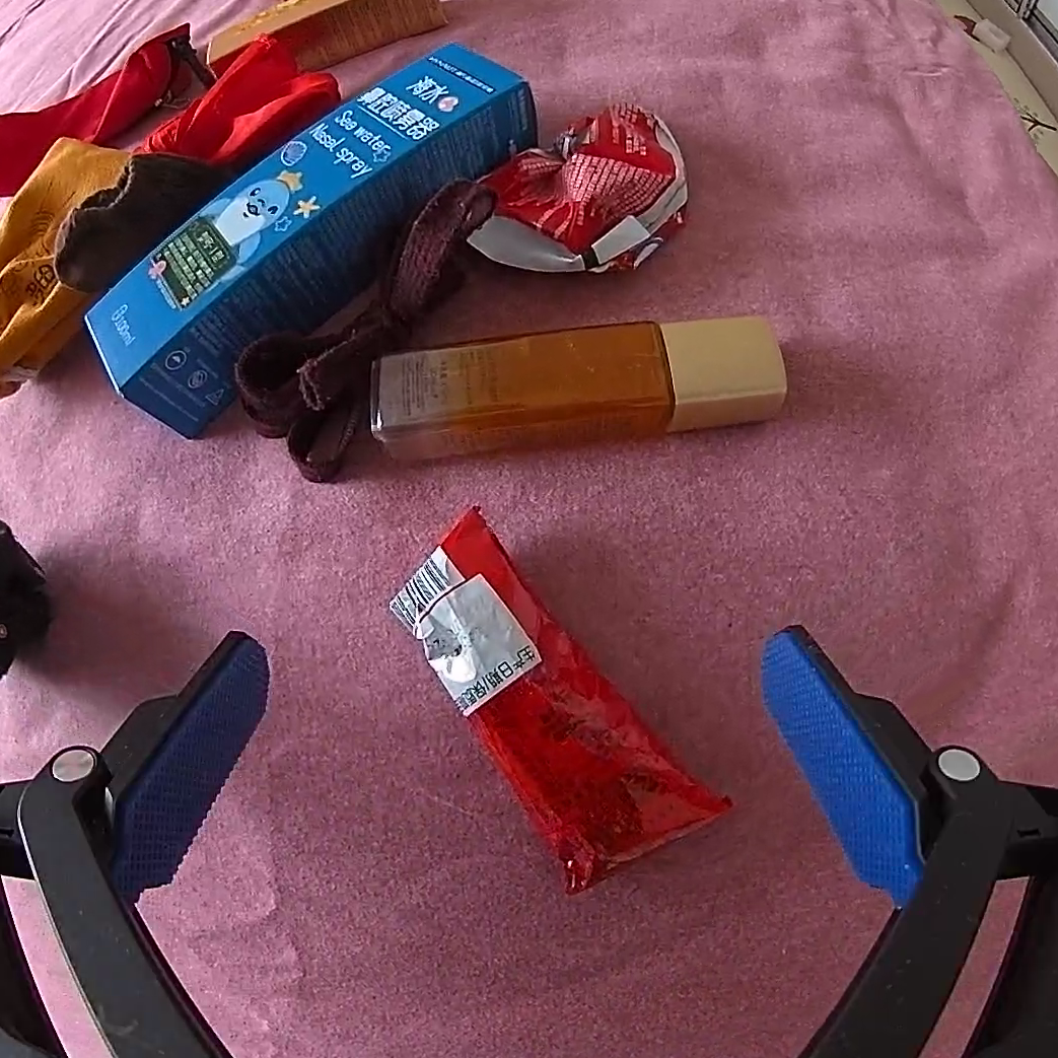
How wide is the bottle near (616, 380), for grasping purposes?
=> 32 millimeters
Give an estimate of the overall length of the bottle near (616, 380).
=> 120 millimeters
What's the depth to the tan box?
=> 250 millimeters
